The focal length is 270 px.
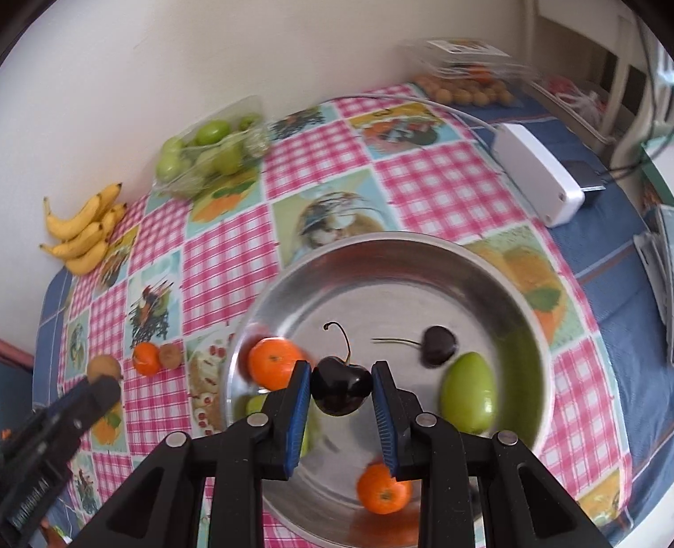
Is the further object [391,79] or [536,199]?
[391,79]

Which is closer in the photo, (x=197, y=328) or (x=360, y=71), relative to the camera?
(x=197, y=328)

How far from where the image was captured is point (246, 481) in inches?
1.92

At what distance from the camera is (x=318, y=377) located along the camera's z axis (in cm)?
11.3

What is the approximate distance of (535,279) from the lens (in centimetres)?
19.0

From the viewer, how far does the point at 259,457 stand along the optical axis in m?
0.063

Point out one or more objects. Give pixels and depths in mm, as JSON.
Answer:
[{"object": "white box", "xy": [537, 174], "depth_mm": 198}, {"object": "green fruit", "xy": [468, 394], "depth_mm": 141}, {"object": "bowl", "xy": [377, 285], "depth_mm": 219}, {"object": "dark cherry", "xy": [341, 390], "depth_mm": 107}]

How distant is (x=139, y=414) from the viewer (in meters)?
0.222

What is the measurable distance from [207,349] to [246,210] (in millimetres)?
162

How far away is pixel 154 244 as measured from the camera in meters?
0.330

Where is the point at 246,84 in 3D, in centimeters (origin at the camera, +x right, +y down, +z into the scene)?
(-14.2, -30.2, 33.9)

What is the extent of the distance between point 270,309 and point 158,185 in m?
0.274

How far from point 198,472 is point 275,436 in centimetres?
2.9

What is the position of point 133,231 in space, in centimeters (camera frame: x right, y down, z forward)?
(-35.6, -8.3, 38.0)

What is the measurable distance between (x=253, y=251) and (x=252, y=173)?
132 mm

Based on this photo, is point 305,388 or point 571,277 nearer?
point 305,388

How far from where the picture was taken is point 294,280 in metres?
0.212

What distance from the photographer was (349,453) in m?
0.169
